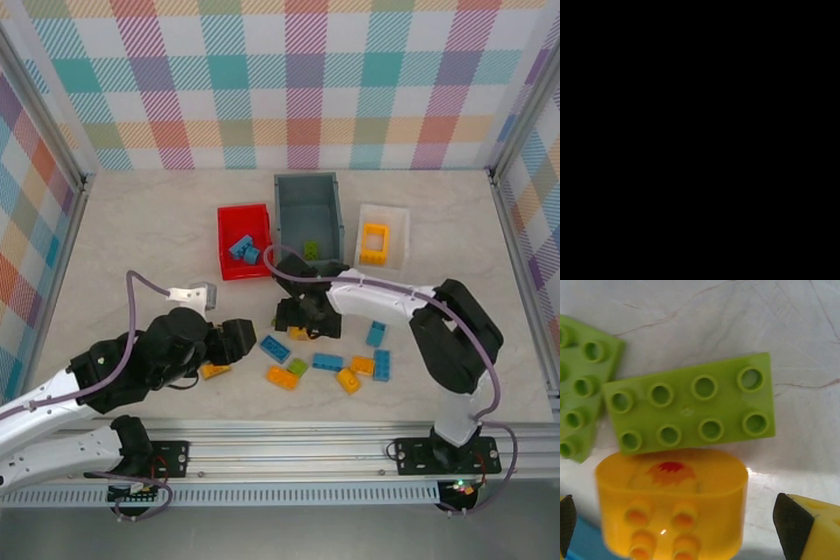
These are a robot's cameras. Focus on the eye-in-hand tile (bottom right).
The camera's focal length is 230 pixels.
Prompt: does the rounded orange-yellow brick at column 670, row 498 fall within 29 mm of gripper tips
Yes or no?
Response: yes

